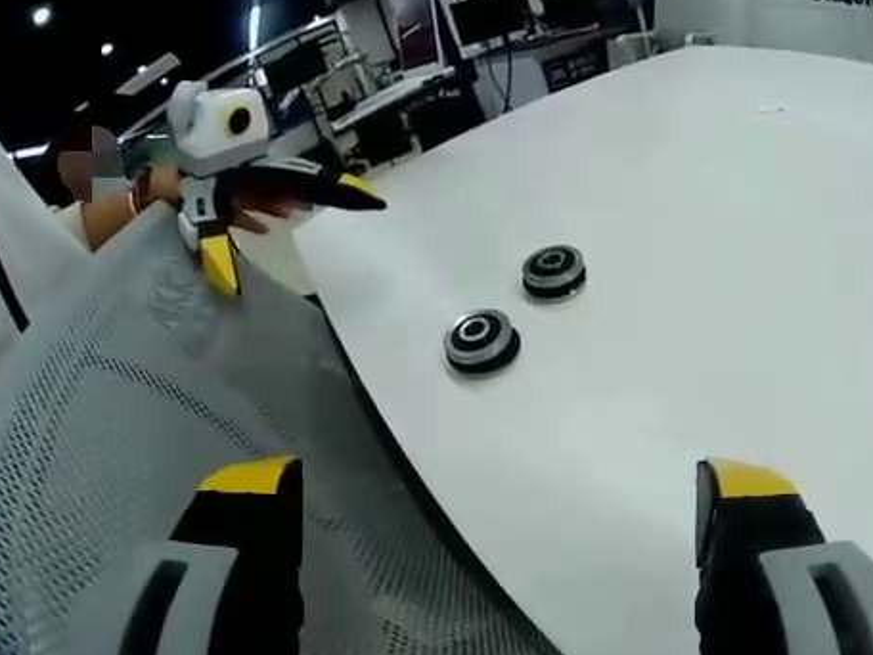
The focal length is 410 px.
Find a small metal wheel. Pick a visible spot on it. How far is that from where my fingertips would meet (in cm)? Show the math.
Where the fingertips would meet: pixel (500, 461), depth ≈ 12.5 cm
Small metal wheel: pixel (479, 341), depth ≈ 23.2 cm
Ahead = object depth − fingertip depth = 23.2 − 12.5 = 10.7 cm
Right of the fingertips ≈ -0.9 cm
Down from the fingertips ≈ -2.4 cm
Total distance = √(ahead² + right² + down²) = √(10.7² + (-0.9)² + (-2.4)²) = 11.0 cm
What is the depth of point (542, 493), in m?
0.163
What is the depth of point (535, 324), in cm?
25.6
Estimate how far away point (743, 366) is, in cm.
17.6
